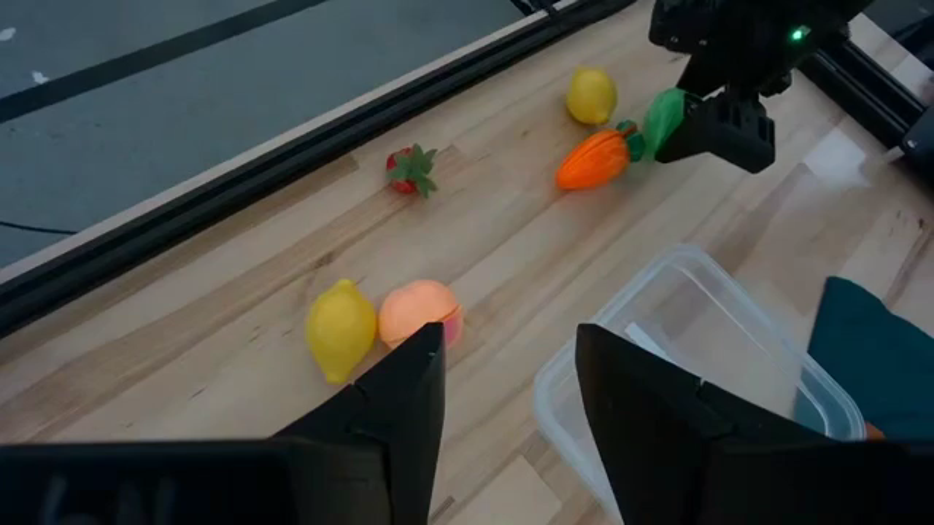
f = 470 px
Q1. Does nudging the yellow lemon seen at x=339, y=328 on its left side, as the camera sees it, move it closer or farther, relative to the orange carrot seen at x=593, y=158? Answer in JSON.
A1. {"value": "closer"}

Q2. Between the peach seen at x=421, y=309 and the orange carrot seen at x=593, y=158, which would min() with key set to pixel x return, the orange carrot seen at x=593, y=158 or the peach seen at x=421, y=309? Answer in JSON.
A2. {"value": "the peach"}

